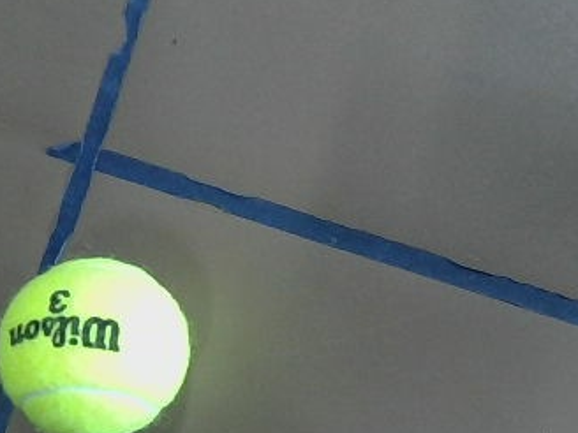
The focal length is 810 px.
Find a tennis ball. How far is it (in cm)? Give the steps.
Location: (92, 342)
Opposite edges: (26, 284), (157, 415)
Apparent span = sqrt((157 - 26)^2 + (415 - 284)^2) = 185 px
Physical span ≈ 6.7 cm
Depth = focal length * physical span / apparent span = 810 * 6.7 / 185 = 29.3 cm
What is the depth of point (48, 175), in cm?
35.4
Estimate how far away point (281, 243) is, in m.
0.340
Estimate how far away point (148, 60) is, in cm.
35.0
